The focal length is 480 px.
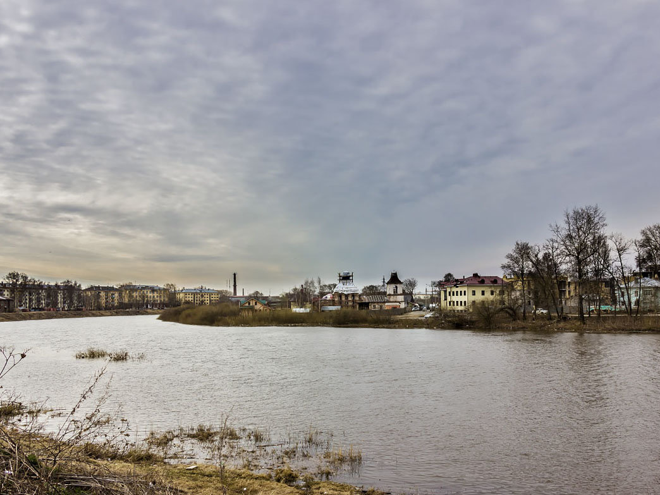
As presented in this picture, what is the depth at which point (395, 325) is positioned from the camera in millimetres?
76682

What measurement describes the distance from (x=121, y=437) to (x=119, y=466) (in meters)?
4.45

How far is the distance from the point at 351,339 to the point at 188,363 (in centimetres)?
2486

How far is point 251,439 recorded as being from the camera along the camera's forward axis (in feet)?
48.6

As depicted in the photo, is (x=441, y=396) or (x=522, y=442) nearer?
(x=522, y=442)

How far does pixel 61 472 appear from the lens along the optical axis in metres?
7.21

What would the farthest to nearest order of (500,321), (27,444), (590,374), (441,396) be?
(500,321)
(590,374)
(441,396)
(27,444)

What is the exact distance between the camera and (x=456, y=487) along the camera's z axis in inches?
431

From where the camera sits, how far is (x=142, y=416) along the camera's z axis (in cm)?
1774

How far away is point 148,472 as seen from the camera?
10.3m

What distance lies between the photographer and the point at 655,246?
59.1 metres

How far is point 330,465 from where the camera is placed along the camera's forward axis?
12348mm

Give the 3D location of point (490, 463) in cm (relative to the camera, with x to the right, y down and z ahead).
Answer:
(424, 570, 1250)

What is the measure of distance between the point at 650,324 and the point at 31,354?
64.5m

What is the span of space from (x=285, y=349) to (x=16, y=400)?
2410 centimetres

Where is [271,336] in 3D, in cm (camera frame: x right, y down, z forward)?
(-731, 1113, 6047)

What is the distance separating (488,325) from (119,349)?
48.8 m

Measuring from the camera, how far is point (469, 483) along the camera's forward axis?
11220mm

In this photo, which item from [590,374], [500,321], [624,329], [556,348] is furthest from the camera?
[500,321]

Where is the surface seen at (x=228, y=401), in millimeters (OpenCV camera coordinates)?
(-4305, 6569, 20562)

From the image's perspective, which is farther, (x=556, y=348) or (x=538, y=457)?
(x=556, y=348)

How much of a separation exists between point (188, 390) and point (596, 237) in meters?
56.0

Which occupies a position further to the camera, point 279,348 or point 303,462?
point 279,348
